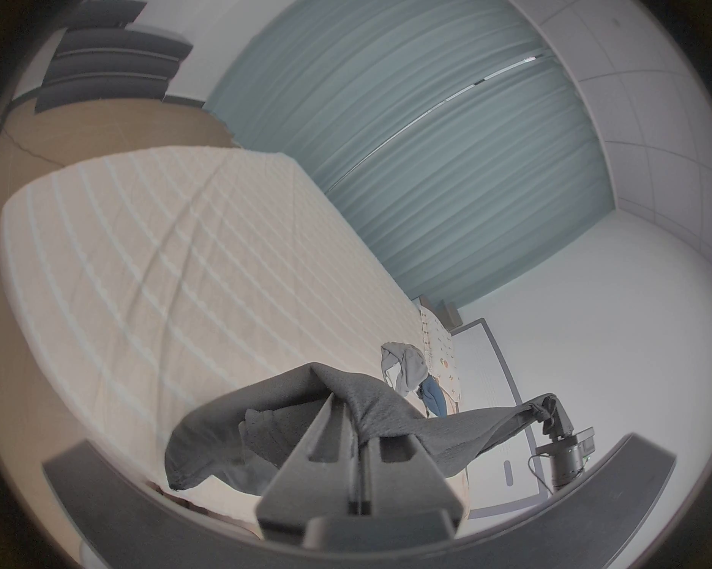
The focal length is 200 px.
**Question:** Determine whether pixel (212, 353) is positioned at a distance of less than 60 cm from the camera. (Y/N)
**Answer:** Y

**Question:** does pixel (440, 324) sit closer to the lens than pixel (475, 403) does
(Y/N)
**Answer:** N

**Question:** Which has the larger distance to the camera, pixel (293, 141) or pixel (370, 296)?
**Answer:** Measured from the camera, the farther of pixel (293, 141) and pixel (370, 296) is pixel (293, 141).

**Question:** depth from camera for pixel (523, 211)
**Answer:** The camera sees pixel (523, 211) at a depth of 132.5 cm.

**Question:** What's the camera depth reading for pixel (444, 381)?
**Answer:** From where the picture was taken, pixel (444, 381) is about 112.2 cm away.

